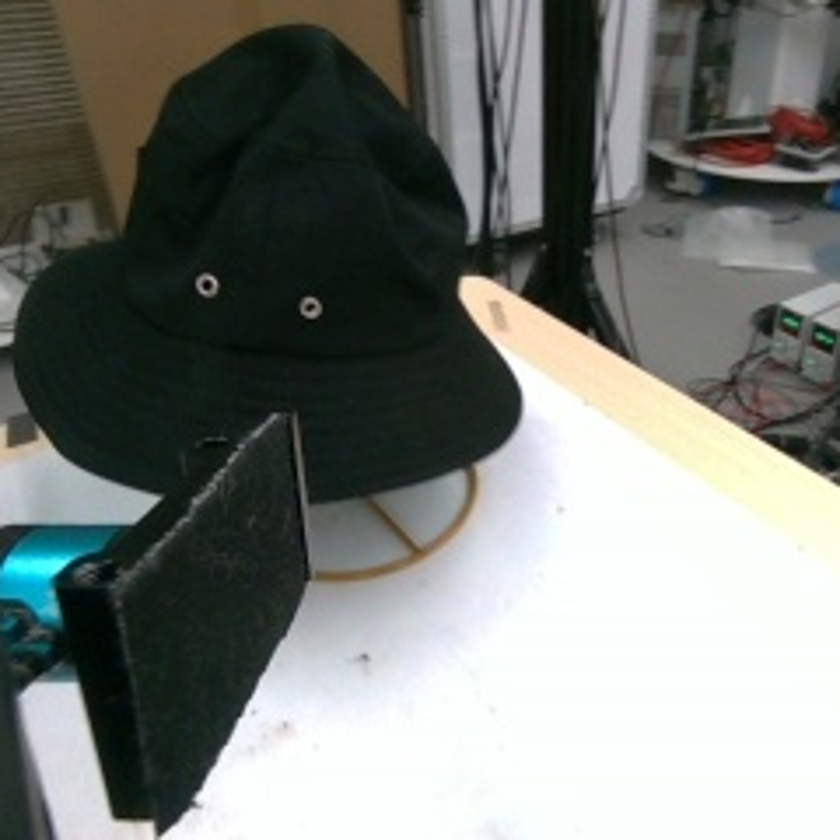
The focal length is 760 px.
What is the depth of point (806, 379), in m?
1.81
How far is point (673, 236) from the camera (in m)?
2.60
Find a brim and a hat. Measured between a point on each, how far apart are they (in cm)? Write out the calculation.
Brim: at (131, 393), depth: about 33.6 cm
Hat: at (267, 302), depth: about 33.0 cm
Difference in the image plane: about 7.4 cm
Depth difference = 33.6 - 33.0 = 0.6 cm
Distance = sqrt(difference in the image plane^2 + depth difference^2) = sqrt(7.4^2 + 0.6^2) = 7.4 cm
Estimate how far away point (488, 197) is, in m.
1.39
